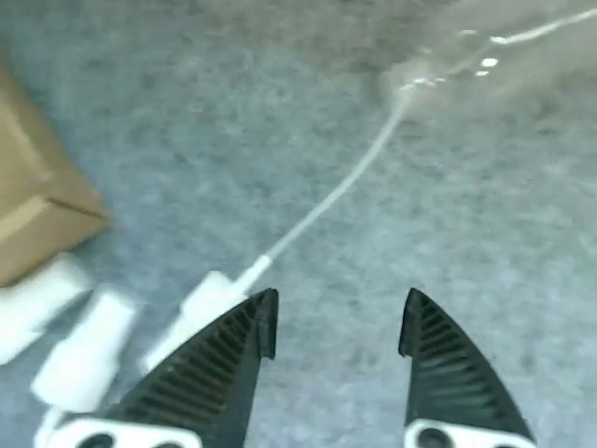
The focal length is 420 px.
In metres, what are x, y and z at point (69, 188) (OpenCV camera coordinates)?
(-0.080, -0.012, 0.142)

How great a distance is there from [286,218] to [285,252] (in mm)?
13

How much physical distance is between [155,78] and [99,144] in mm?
36

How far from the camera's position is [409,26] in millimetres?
178

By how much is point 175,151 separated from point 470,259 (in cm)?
12.5

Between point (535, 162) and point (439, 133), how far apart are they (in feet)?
0.128

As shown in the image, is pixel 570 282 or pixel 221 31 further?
pixel 221 31

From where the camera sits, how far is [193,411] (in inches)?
3.22

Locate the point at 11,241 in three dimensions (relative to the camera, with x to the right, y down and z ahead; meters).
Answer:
(-0.092, 0.005, 0.130)

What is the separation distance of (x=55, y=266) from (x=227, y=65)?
103 millimetres

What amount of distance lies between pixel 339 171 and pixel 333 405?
89 mm

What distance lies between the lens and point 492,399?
8.4 centimetres

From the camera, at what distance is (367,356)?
15.7 cm

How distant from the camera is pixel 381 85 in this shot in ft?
0.571

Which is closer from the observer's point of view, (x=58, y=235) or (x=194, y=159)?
(x=58, y=235)

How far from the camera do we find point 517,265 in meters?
0.160

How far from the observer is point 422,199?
0.544ft

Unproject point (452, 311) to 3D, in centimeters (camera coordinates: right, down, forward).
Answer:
(5.4, 3.3, 15.8)

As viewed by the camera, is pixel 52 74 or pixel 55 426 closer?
pixel 55 426

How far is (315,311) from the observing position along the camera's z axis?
16.0cm

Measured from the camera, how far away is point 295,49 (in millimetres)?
178
